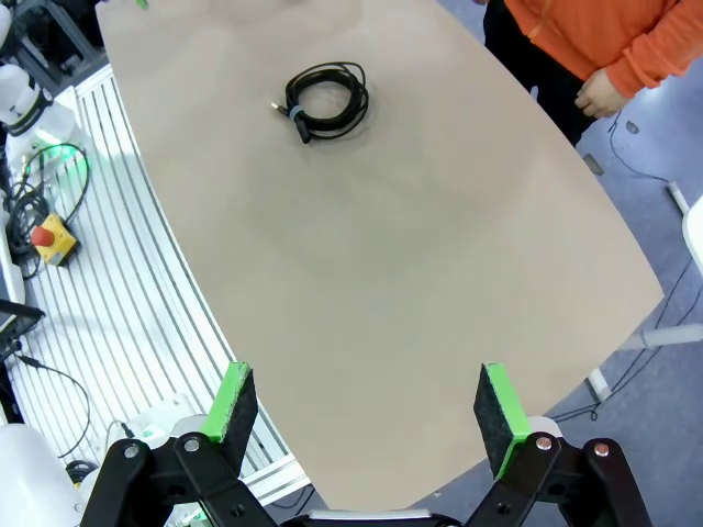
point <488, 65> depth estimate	0.589 m
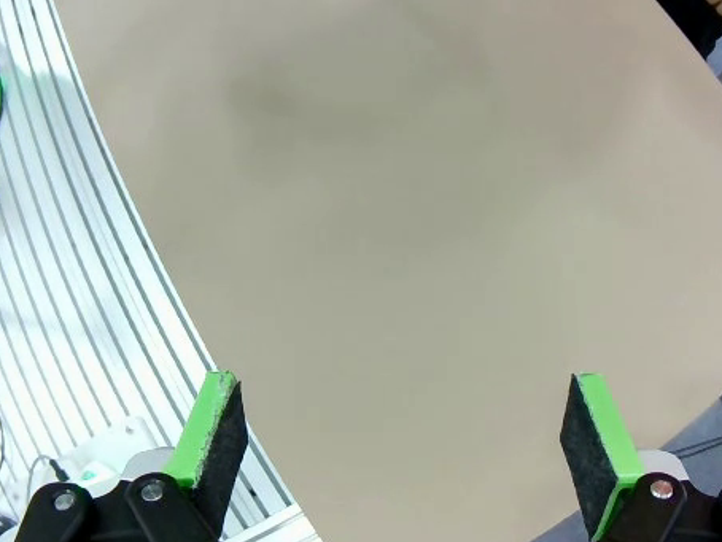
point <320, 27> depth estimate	0.554 m
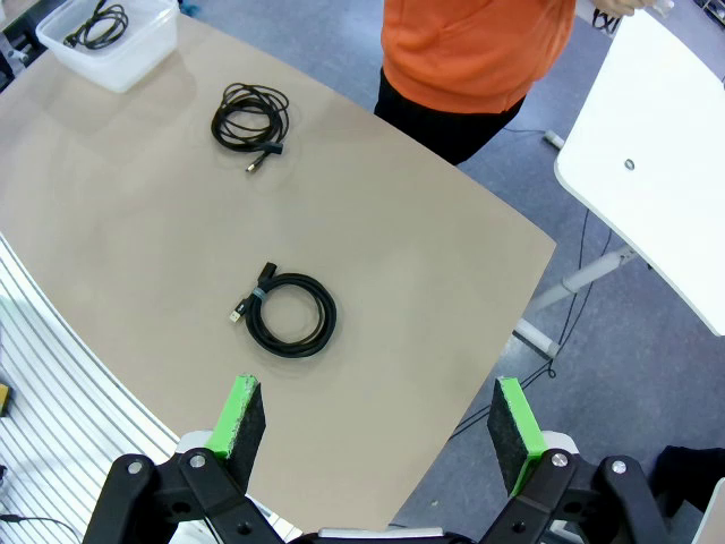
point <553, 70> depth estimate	2.104 m
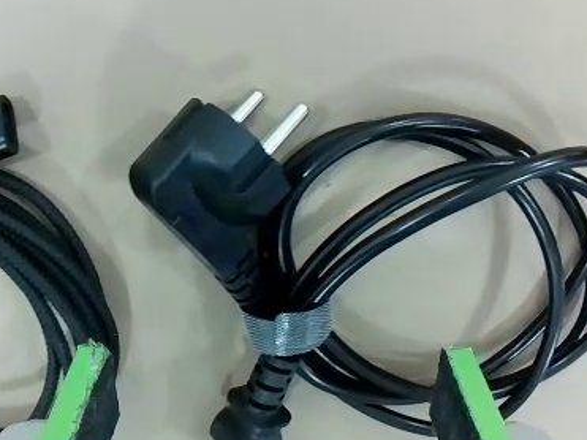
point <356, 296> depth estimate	0.194 m
